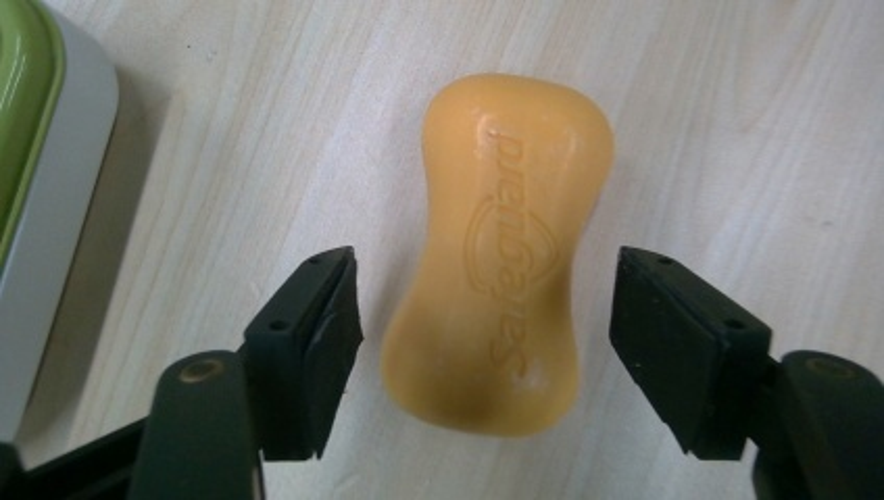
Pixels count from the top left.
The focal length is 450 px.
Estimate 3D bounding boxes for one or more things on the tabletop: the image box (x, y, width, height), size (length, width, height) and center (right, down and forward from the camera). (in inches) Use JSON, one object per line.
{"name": "orange soap bar", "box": [382, 75, 231, 360], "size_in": [3.5, 1.9, 1.2], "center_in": [0.6, 0.1, 4.9]}

